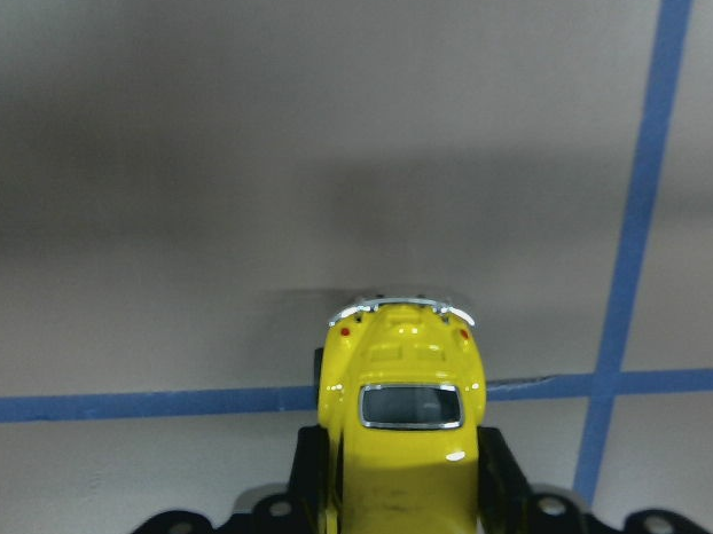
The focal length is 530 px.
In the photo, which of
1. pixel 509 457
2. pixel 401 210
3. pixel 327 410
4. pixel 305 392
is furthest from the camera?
pixel 305 392

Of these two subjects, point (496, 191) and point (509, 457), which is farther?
point (496, 191)

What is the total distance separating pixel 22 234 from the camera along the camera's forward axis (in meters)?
0.16

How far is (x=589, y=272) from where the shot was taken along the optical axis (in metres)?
0.18

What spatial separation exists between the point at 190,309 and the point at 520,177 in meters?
0.12

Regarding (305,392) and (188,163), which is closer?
(188,163)

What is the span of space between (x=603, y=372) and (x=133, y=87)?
18.8 centimetres

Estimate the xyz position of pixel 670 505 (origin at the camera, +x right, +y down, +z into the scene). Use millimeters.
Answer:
(135, 103, 227)

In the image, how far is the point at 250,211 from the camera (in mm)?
167

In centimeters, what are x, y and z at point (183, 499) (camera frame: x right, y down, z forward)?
(-6.7, 9.0, 20.5)

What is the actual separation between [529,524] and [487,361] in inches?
3.59

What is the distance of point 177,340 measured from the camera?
181mm

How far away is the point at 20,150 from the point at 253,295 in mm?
81

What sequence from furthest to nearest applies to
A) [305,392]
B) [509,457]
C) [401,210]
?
[305,392], [401,210], [509,457]

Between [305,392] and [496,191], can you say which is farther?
[305,392]

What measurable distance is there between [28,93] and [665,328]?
224 millimetres

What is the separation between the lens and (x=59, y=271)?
0.17 metres

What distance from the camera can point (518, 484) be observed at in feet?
0.39

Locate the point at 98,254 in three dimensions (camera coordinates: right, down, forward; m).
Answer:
(-0.082, -0.004, 0.168)

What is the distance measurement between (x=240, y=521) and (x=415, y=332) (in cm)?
6.9

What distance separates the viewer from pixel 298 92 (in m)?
0.16

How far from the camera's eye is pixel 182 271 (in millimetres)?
172

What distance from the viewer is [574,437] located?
210 millimetres
